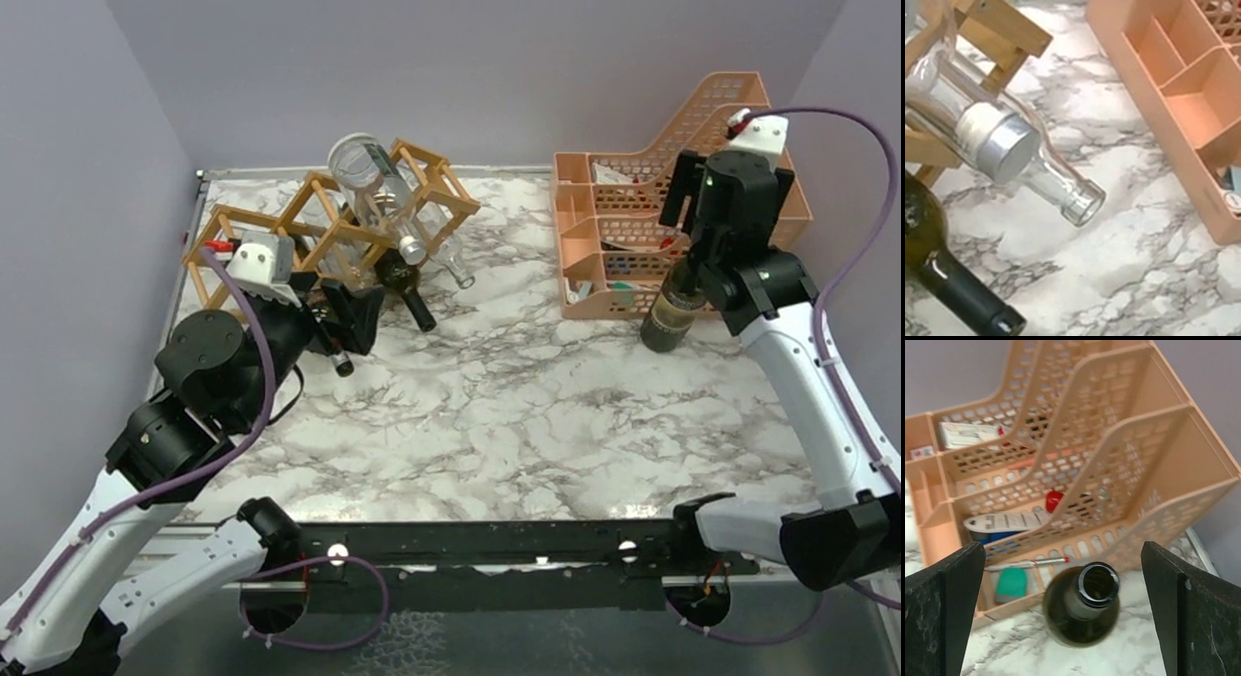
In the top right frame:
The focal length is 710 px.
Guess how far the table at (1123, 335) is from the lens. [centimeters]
The depth is 56.6cm.
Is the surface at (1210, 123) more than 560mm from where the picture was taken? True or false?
true
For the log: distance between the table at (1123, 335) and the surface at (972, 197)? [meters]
approx 0.176m
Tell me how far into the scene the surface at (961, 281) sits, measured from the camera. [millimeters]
Maybe 462mm.
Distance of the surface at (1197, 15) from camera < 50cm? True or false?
false
